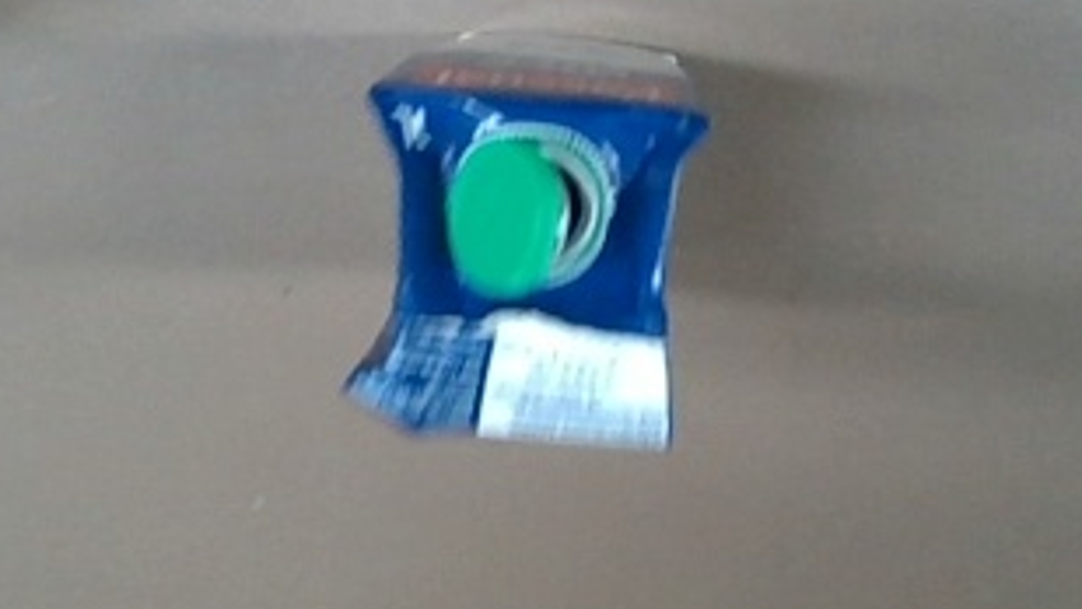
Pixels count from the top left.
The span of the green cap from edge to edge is 24 millimeters.
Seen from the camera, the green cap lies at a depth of 264 millimeters.
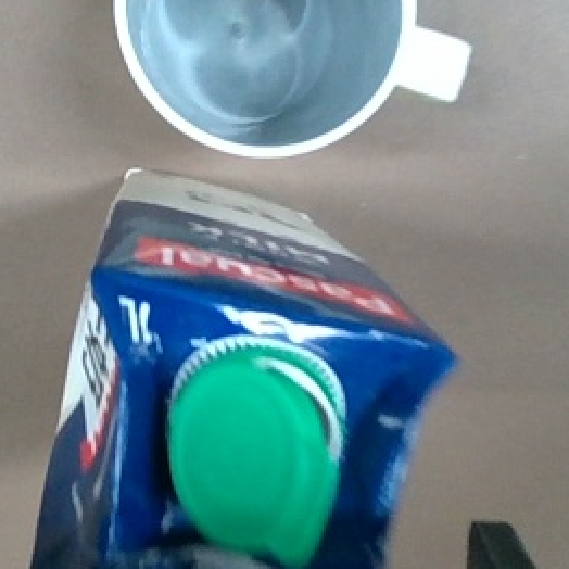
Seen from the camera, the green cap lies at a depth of 136 millimeters.
